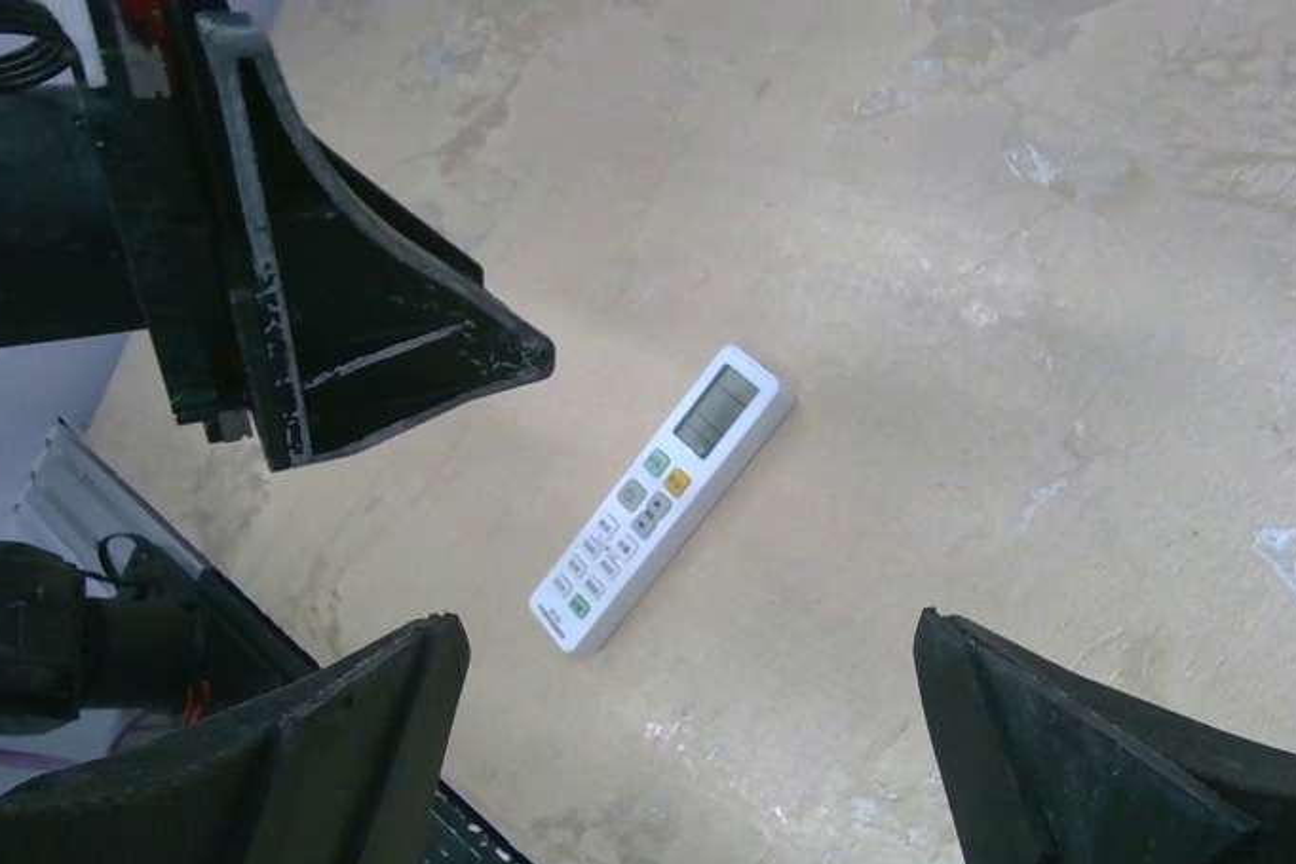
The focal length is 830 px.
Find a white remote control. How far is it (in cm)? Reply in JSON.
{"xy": [721, 426], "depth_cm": 34.3}
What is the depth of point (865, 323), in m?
0.34
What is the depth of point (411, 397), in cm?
22.8
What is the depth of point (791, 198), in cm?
37.5
